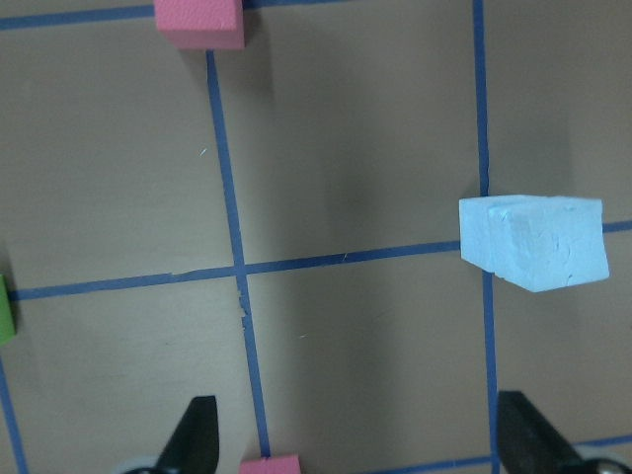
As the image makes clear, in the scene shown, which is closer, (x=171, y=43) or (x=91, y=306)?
(x=171, y=43)

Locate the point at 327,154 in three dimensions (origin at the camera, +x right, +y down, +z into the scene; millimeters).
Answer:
(8, -77, 421)

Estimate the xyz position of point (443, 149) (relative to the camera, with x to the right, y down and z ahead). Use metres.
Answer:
(0.117, -0.083, 0.428)

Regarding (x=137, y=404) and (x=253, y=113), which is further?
(x=137, y=404)

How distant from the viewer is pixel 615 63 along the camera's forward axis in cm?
42.7

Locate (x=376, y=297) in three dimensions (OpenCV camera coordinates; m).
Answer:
(0.057, 0.057, 0.445)

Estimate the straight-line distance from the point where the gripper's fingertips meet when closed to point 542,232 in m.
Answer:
0.23

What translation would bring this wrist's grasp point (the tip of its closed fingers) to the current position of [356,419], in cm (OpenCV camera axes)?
(2.6, 12.5, 30.4)

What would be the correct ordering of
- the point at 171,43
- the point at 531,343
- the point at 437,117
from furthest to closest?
1. the point at 531,343
2. the point at 437,117
3. the point at 171,43

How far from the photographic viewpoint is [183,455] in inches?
4.41

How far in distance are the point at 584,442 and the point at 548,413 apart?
57mm

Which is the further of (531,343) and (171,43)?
(531,343)

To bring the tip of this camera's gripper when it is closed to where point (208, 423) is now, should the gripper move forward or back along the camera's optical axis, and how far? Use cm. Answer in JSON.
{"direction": "back", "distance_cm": 2.6}

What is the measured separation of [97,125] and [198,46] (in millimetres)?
113

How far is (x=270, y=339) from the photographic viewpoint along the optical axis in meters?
0.44

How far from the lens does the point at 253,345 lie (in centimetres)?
44.4

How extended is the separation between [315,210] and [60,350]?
0.899 feet

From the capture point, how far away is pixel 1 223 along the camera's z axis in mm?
409

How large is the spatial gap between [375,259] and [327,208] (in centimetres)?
6.8

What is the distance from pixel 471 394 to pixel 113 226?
1.271 ft

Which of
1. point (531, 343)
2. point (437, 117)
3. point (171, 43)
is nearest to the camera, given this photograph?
point (171, 43)

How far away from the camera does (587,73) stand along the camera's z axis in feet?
1.40

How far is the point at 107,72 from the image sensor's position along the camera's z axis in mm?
395

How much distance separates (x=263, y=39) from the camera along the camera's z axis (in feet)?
1.31

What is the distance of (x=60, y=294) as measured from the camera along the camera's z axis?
423 millimetres

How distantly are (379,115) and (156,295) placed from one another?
10.49 inches

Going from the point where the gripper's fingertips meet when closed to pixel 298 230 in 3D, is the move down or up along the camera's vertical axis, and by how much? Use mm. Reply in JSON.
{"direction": "up", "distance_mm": 65}
